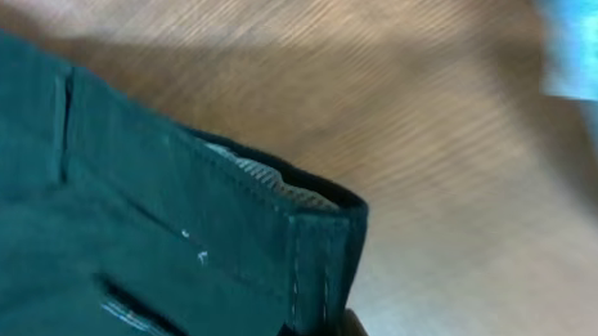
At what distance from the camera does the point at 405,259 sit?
16.8 centimetres

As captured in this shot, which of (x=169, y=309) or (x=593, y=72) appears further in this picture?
(x=169, y=309)

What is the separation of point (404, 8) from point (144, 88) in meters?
0.126

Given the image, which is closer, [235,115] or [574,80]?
[574,80]

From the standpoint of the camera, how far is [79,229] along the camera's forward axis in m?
0.231

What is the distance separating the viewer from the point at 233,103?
0.189m

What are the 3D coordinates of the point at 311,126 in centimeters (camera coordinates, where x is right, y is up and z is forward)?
(0.6, 1.7, 17.6)

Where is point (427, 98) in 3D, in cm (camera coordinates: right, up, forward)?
(4.9, 2.7, 15.7)

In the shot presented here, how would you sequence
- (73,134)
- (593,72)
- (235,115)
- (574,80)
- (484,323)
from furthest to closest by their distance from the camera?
(73,134)
(235,115)
(484,323)
(574,80)
(593,72)

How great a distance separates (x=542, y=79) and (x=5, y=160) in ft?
0.901

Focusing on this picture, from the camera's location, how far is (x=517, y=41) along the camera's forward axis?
0.470 ft

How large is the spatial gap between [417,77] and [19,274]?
0.246m

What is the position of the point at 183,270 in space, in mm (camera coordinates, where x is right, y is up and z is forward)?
(-54, -48, 199)

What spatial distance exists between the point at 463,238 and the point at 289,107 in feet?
0.292

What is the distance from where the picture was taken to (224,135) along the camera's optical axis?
192 millimetres

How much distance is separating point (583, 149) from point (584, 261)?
0.134 feet

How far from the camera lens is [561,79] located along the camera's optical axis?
0.457ft

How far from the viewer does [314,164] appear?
17.8 centimetres

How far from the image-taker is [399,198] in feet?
0.544

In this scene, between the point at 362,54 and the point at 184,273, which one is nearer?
the point at 362,54

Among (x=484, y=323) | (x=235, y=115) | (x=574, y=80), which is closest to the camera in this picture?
(x=574, y=80)

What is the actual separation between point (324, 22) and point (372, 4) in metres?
0.020

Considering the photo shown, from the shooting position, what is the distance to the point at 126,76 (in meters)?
0.209
